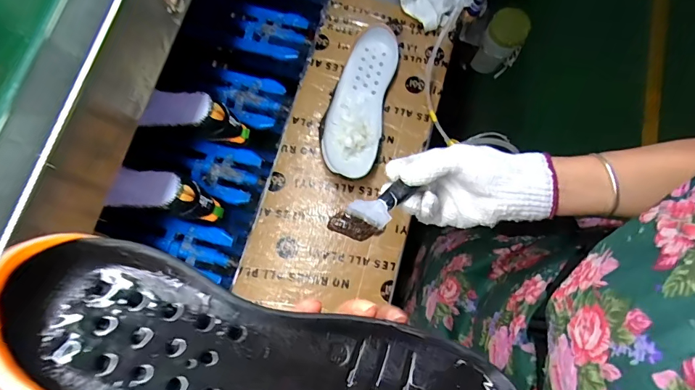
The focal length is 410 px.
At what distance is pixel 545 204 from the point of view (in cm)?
38.3

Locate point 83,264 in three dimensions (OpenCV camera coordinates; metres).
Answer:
(-0.128, 0.034, 0.199)

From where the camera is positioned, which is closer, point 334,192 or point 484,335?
point 484,335

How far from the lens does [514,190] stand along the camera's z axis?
15.05 inches

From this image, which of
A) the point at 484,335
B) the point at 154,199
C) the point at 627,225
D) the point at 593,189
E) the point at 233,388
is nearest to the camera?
the point at 233,388

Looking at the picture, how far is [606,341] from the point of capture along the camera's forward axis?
24.2 cm

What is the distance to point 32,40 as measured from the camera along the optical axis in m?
0.278

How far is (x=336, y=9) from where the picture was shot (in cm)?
69.9

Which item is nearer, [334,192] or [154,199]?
[154,199]

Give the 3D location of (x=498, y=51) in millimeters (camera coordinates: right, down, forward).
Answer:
(286, -272, 777)

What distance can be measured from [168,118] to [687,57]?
1.498m

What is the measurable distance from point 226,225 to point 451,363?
2.268ft

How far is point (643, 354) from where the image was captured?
0.217 m

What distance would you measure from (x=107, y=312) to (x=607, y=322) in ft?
0.908

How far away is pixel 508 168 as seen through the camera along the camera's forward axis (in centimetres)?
38.6

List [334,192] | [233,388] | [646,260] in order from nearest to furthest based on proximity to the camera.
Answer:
1. [233,388]
2. [646,260]
3. [334,192]

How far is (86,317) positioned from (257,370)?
8.5 centimetres

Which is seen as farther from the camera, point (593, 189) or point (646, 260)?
point (593, 189)

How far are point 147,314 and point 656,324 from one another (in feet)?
0.863

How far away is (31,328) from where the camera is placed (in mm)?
180

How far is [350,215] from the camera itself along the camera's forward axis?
0.364 meters

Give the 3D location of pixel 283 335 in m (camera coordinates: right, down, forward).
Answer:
(-0.035, 0.076, 0.221)

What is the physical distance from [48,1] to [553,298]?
1.386 ft
